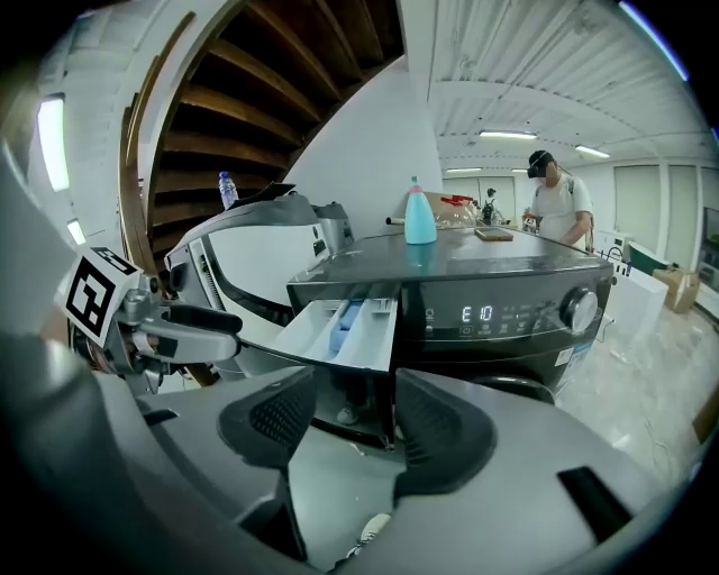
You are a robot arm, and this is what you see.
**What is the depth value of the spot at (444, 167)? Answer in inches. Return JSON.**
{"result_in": 160.6}

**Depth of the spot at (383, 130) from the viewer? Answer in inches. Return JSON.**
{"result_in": 48.2}

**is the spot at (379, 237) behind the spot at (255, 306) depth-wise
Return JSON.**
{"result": true}

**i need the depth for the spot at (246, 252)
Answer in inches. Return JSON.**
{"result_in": 18.0}

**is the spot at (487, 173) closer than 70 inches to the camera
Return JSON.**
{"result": false}

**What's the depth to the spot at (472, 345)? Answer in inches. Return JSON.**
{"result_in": 8.2}

